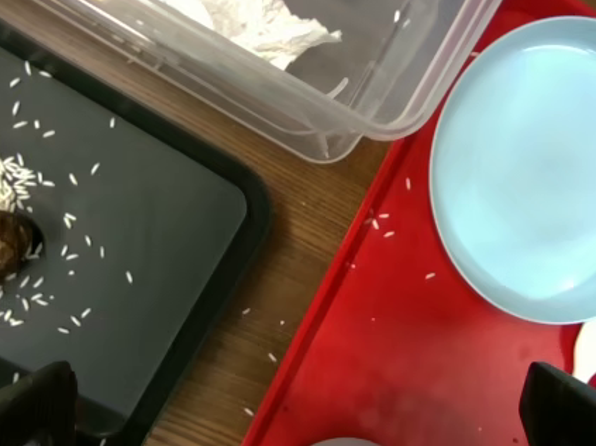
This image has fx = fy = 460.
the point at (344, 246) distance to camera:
26.7 centimetres.
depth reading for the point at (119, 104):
24.8 centimetres.
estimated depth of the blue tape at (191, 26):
No blue tape in view.
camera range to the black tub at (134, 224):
25.4 centimetres.
